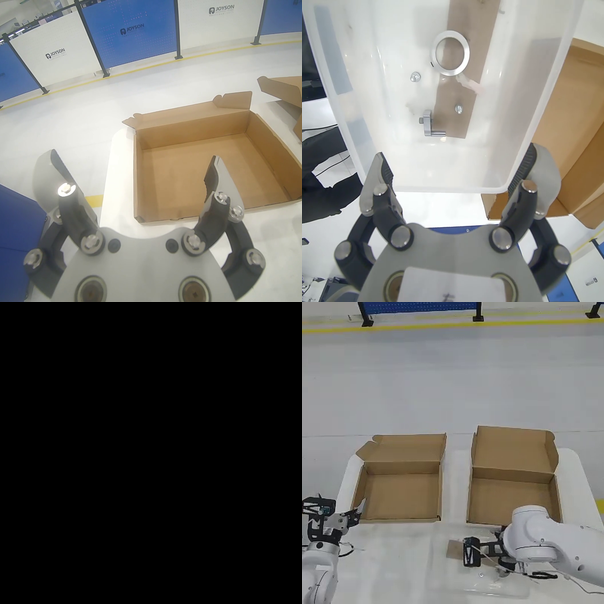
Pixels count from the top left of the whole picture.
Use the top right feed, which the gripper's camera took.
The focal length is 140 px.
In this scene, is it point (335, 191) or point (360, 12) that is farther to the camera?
point (335, 191)

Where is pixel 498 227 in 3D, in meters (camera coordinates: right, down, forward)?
(0.021, 0.034, 0.062)

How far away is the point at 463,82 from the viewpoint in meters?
0.197

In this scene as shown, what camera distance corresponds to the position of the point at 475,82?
0.647ft

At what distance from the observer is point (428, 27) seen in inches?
6.06

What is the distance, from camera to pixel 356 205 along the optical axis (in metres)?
1.474

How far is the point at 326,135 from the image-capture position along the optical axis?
0.624 meters

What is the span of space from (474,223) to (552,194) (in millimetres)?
428

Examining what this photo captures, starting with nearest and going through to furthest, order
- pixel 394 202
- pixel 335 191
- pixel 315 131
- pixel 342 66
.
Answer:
pixel 394 202, pixel 342 66, pixel 315 131, pixel 335 191

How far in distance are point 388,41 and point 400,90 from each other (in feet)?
0.203

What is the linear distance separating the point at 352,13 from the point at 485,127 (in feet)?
0.789

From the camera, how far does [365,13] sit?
0.137 m

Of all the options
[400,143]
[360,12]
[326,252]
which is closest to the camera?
[360,12]

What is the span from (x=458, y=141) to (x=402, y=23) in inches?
7.43

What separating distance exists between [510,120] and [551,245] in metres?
0.182

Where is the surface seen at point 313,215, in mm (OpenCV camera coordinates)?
(-752, 349, 674)

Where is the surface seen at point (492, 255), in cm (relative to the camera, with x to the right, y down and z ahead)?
(1.6, 4.2, 5.6)

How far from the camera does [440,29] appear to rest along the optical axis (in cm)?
15.6

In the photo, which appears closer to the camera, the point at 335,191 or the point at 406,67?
the point at 406,67

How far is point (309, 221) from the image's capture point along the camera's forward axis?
26.75 inches

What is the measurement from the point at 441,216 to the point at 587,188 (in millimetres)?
362

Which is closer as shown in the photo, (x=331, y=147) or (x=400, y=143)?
(x=400, y=143)

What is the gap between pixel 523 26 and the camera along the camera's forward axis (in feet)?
0.519
